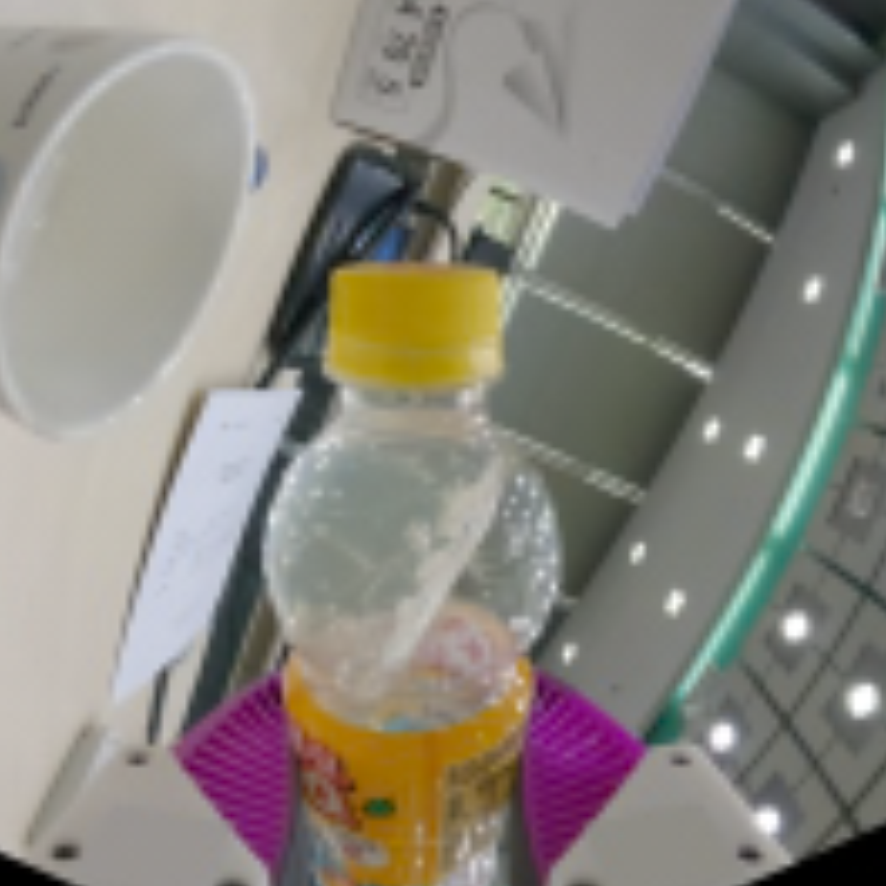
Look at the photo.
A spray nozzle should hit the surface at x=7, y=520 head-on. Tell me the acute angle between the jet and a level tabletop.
90 deg.

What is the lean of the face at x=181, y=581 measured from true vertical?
87 deg.

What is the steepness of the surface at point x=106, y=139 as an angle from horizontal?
88 deg.

